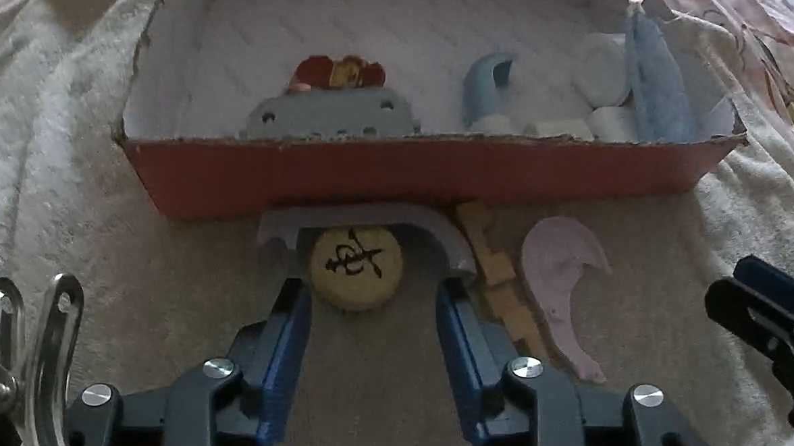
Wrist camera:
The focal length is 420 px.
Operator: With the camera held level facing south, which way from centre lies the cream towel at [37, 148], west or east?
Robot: east
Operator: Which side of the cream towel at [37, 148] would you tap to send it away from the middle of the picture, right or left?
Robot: right
